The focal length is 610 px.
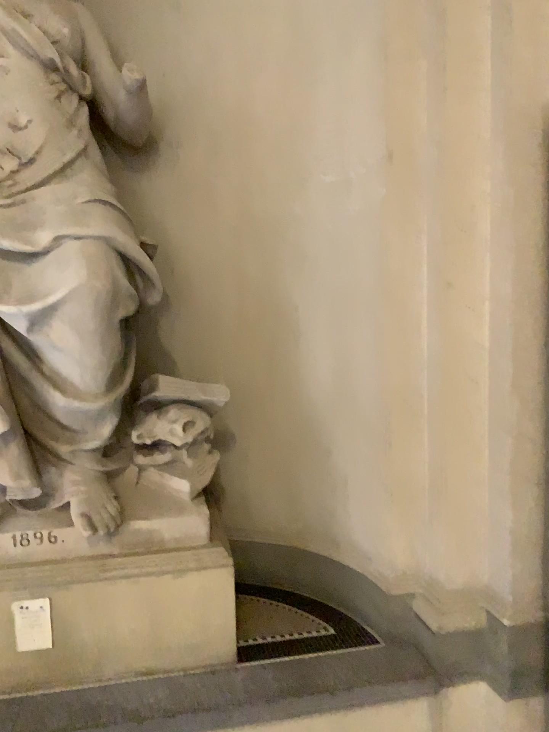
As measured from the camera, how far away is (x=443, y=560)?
8.91ft

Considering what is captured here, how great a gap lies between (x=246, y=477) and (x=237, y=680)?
1.17 metres

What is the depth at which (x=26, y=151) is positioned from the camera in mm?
2617

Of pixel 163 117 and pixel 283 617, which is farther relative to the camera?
pixel 163 117

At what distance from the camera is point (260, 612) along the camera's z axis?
10.1 ft

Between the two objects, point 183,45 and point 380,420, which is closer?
point 380,420

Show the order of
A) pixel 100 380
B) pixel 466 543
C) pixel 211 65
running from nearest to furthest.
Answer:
pixel 100 380, pixel 466 543, pixel 211 65

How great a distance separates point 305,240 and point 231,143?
0.69 metres

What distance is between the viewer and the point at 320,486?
125 inches

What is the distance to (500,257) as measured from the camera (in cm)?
238

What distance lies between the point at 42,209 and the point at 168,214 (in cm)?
109

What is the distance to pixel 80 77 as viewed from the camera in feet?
9.33

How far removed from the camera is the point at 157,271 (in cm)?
340

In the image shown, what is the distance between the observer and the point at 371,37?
8.69 ft

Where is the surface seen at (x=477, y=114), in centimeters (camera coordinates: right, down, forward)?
(82, -101, 247)

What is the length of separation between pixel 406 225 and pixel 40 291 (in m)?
1.54

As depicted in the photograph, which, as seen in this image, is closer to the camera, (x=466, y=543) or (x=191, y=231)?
(x=466, y=543)

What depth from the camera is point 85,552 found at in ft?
8.18

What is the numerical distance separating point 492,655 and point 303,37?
9.81 ft

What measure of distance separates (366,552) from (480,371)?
1040 mm

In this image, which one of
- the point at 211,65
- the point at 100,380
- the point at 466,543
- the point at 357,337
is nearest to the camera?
the point at 100,380

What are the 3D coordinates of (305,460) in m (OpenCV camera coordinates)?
(0.16, 0.51, 3.23)

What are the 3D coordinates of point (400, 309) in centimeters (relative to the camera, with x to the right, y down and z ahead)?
(56, -24, 272)
